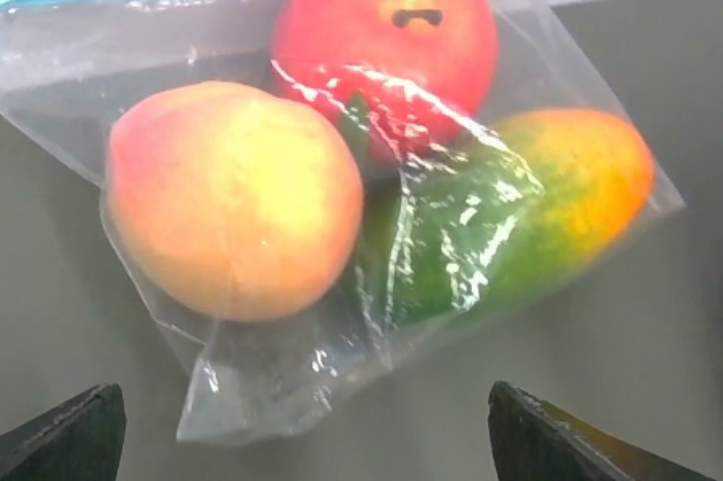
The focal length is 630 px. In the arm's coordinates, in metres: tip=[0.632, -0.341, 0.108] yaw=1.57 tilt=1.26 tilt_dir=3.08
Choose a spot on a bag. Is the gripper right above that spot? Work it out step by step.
Bag: pixel (353, 148)
Where the gripper would land: (265, 451)
Error right in the image ≈ 0.017 m
Error up in the image ≈ 0.081 m
Image right, in the arm's axes = (cos(yaw), sin(yaw)) = (cos(1.57), sin(1.57)) = (0.001, 1.000)
Image up, in the arm's axes = (-sin(yaw), cos(yaw)) = (-1.000, 0.001)
Move = error right × image right + error up × image up = 0.017 × (0.001, 1.000) + 0.081 × (-1.000, 0.001) = (-0.081, 0.017) m
Goal = tip + move = (0.632, -0.341) + (-0.081, 0.017) = (0.551, -0.324) m
Distance to move = √((-0.081)² + 0.017²) = 0.083 m
Lined up (within 0.02 m)? 0.083 ≥ 0.02, so no
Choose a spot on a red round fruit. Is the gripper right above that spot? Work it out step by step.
Red round fruit: pixel (385, 20)
Where the gripper would land: (265, 451)
Error right in the image ≈ 0.025 m
Error up in the image ≈ 0.123 m
Image right, in the arm's axes = (cos(yaw), sin(yaw)) = (cos(1.57), sin(1.57)) = (0.001, 1.000)
Image up, in the arm's axes = (-sin(yaw), cos(yaw)) = (-1.000, 0.001)
Move = error right × image right + error up × image up = 0.025 × (0.001, 1.000) + 0.123 × (-1.000, 0.001) = (-0.123, 0.025) m
Goal = tip + move = (0.632, -0.341) + (-0.123, 0.025) = (0.509, -0.316) m
Distance to move = √((-0.123)² + 0.025²) = 0.126 m
Lined up (within 0.02 m)? 0.126 ≥ 0.02, so no
